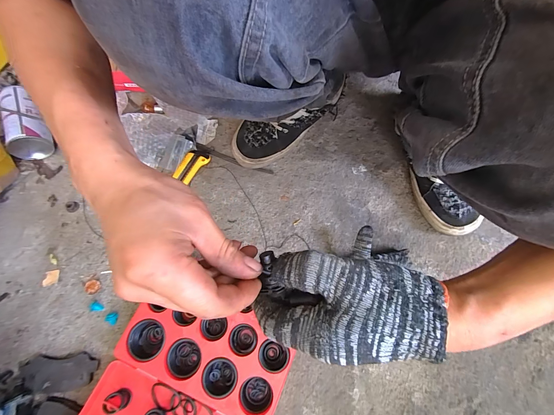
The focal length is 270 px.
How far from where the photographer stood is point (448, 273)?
0.435 meters

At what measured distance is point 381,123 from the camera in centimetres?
52.1

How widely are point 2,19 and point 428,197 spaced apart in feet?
1.743

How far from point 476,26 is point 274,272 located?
18.8 centimetres

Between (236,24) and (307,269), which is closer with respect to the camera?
(236,24)

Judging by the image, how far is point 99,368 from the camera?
393 millimetres

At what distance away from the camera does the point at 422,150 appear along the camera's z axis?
16.6 cm

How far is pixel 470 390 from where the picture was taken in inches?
15.26

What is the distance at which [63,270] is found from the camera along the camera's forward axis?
451mm

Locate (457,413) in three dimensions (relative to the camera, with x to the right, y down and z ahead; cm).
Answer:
(25.5, 29.1, 37.9)

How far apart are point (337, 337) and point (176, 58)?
178 millimetres

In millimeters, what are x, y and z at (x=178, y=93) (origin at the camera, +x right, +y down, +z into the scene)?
(-59, -69, 162)

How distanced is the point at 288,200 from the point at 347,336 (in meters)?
0.336

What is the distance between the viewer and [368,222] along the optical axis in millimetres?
470

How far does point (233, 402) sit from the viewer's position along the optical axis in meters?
0.348

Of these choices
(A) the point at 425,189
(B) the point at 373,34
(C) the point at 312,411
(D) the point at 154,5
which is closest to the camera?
(D) the point at 154,5

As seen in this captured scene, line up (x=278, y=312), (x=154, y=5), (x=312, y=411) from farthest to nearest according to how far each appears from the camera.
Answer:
(x=312, y=411), (x=278, y=312), (x=154, y=5)

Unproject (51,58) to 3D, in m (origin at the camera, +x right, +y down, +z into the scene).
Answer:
(-0.167, -0.111, 0.200)

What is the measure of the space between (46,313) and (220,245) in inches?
16.78

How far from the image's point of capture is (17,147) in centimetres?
47.8

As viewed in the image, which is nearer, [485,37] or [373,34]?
[485,37]

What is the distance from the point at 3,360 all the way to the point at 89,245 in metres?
0.197
